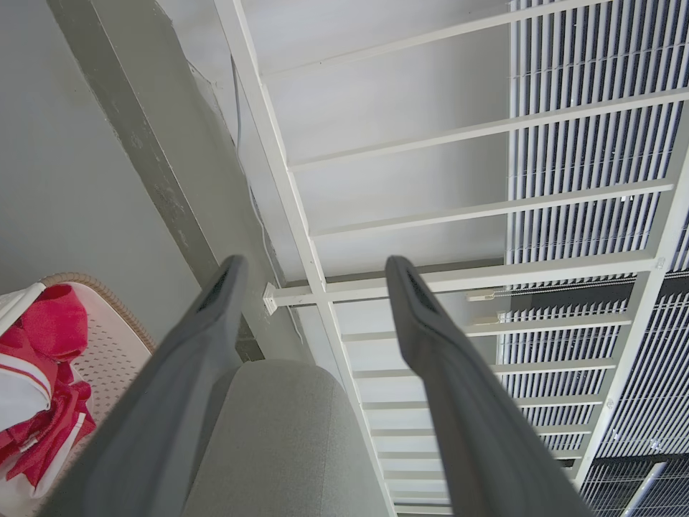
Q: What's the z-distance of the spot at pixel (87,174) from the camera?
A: Looks like 525 mm.
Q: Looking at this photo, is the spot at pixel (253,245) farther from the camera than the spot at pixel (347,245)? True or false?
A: False.
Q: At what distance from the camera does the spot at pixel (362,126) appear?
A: Its depth is about 961 mm.
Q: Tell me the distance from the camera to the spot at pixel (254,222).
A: I'd estimate 1014 mm.
